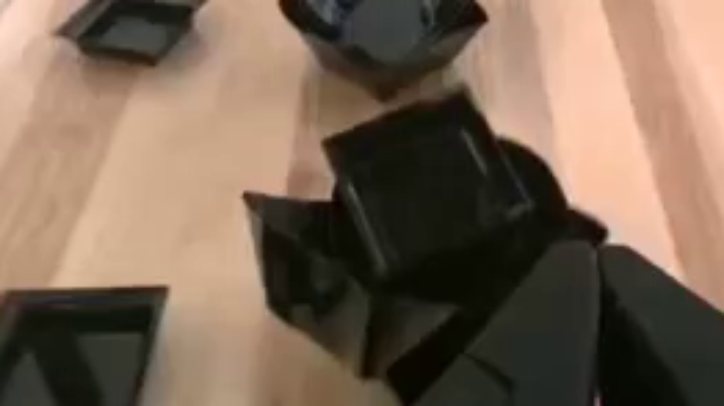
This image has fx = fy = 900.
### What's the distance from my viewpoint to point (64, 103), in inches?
That's 19.1 inches.

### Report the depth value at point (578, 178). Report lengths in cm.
Approximately 42.5 centimetres.

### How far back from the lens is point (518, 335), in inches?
I'd estimate 3.1 inches.

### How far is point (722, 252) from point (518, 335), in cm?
About 33.9 centimetres apart.

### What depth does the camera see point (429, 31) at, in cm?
46.7 centimetres or so.

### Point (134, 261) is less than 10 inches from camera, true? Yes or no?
No

